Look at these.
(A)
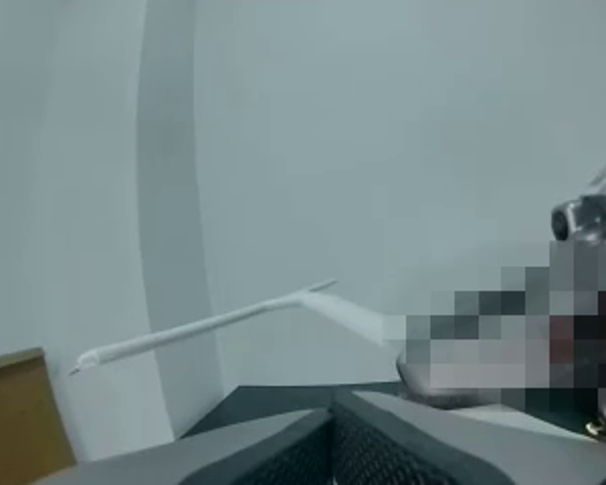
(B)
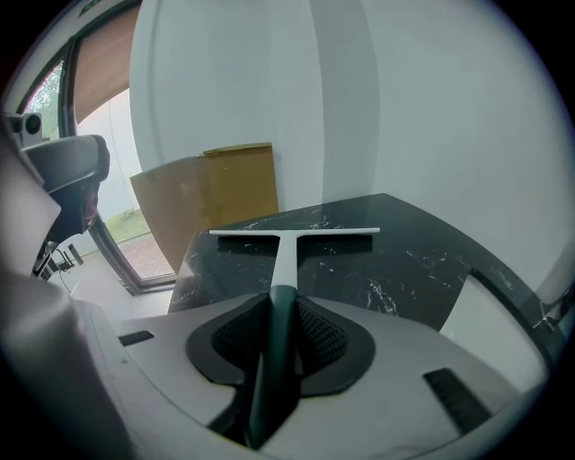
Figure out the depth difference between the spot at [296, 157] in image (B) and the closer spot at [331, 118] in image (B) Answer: 16.2 centimeters
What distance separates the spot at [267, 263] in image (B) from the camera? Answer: 15.9 centimeters
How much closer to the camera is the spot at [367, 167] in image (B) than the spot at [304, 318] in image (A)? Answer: 29.4 centimeters
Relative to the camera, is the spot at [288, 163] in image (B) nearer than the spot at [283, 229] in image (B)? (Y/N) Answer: N
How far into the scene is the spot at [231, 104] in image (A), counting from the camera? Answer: 70.7 centimeters
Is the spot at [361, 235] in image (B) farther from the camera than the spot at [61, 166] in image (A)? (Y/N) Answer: N
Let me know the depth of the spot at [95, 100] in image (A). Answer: 57.2 centimeters
